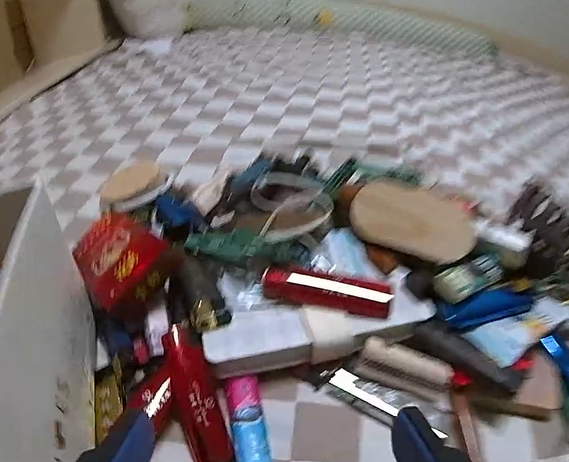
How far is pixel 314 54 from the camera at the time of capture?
2.483 feet

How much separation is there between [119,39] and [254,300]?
973mm

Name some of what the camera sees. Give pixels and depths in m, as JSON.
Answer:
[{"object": "dark red tube", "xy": [201, 403], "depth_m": 0.179}, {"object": "white box", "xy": [31, 324], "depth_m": 0.132}]

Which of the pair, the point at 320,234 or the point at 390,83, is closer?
the point at 320,234

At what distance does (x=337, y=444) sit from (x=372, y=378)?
4.4cm

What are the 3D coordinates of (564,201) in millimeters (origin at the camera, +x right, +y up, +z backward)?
(355, 62, -380)

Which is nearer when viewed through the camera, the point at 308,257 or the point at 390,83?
the point at 308,257

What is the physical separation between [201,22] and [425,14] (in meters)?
0.66

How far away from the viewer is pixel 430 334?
0.21m

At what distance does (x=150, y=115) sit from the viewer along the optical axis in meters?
0.51

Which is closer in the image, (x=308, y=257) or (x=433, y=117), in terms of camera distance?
(x=308, y=257)

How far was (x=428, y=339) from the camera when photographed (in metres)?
0.21

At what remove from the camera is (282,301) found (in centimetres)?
22.7

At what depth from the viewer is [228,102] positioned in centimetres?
54.3

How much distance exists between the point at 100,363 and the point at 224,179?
0.18 m

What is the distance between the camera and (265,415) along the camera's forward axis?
0.639ft

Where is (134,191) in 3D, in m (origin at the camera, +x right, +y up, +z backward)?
(-0.139, 0.042, -0.330)

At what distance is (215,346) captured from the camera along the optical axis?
7.95 inches
